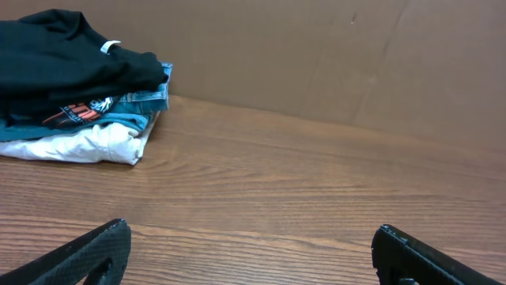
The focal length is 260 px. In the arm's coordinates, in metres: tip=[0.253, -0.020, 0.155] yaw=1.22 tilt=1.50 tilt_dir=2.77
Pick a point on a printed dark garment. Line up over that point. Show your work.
Printed dark garment: at (79, 111)
Spot straight below the gripper: below the image
Error right in the image: about -0.204 m
Error up in the image: about 0.236 m
Image right, in the arm's axes = (cos(yaw), sin(yaw)) = (cos(1.22), sin(1.22)) = (0.344, 0.939)
Image up, in the arm's axes = (-sin(yaw), cos(yaw)) = (-0.939, 0.344)
Move = error right * image right + error up * image up = -0.204 * (0.344, 0.939) + 0.236 * (-0.939, 0.344) = (-0.292, -0.110) m
Target = tip + move = (0.253, -0.020) + (-0.292, -0.110) = (-0.039, -0.130) m
Length of the move = sqrt((-0.292)^2 + (-0.110)^2) = 0.312 m
Already lined up (within 0.02 m)? 0.312 >= 0.02, so no
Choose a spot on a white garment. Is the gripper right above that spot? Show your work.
White garment: at (87, 144)
Spot straight below the gripper: below the image
Error right in the image: about -0.182 m
Error up in the image: about 0.210 m
Image right, in the arm's axes = (cos(yaw), sin(yaw)) = (cos(1.22), sin(1.22)) = (0.344, 0.939)
Image up, in the arm's axes = (-sin(yaw), cos(yaw)) = (-0.939, 0.344)
Move = error right * image right + error up * image up = -0.182 * (0.344, 0.939) + 0.210 * (-0.939, 0.344) = (-0.260, -0.099) m
Target = tip + move = (0.253, -0.020) + (-0.260, -0.099) = (-0.007, -0.119) m
Length of the move = sqrt((-0.260)^2 + (-0.099)^2) = 0.278 m
Lined up (within 0.02 m)? 0.278 >= 0.02, so no
